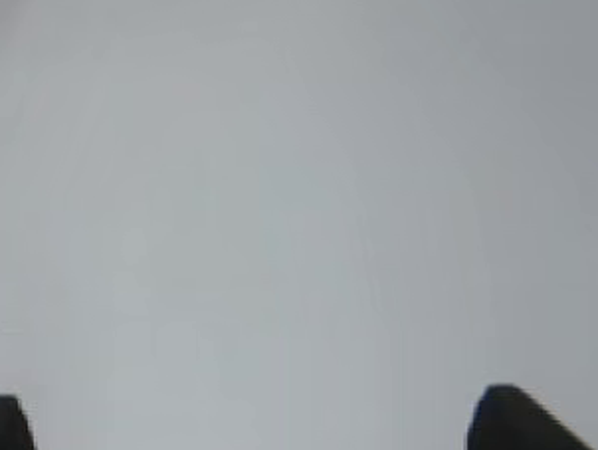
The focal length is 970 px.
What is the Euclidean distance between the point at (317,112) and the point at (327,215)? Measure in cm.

6.2 cm.

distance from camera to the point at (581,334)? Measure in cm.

39.3 cm.

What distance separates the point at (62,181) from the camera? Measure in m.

0.438 m.

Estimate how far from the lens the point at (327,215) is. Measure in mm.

429 mm.

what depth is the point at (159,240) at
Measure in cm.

41.8 cm.

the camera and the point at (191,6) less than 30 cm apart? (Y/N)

N.

